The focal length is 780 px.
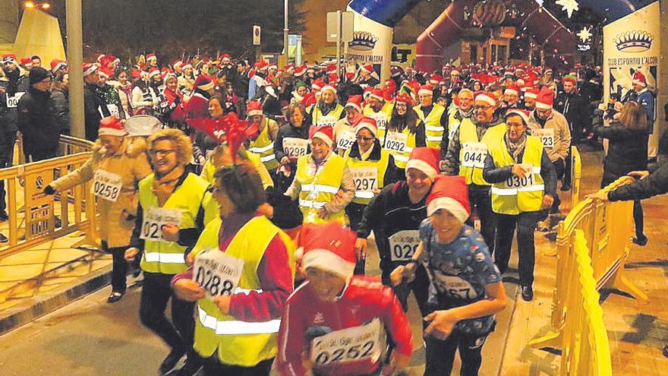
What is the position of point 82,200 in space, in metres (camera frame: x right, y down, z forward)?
(-3.47, 0.17, 10.73)

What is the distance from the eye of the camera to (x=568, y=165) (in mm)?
15078

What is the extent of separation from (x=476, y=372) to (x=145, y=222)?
2.51m

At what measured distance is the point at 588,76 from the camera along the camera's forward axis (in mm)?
26344

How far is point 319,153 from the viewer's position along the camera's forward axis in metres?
7.14

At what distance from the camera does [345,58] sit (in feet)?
60.2

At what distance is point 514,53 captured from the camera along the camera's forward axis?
190 ft

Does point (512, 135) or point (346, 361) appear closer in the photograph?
point (346, 361)

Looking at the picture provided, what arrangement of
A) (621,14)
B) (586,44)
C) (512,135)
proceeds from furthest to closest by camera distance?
(586,44) > (621,14) > (512,135)

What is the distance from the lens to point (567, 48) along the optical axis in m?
34.8

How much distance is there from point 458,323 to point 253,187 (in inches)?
58.4

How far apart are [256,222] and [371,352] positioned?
0.93 m

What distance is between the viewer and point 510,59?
5653cm

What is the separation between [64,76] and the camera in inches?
584

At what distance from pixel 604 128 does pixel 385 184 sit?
4082 millimetres

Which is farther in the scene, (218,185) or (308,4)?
(308,4)

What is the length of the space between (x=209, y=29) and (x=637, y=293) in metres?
45.5

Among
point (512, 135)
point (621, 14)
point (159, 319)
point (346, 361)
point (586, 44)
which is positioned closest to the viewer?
point (346, 361)

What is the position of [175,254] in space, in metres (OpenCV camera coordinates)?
(-1.13, 0.47, 5.52)

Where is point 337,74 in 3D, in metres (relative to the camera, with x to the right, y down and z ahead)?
(0.07, -2.46, 16.92)

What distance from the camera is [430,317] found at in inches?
174

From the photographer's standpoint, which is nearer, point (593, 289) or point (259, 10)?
point (593, 289)

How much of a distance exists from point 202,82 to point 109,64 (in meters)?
6.56
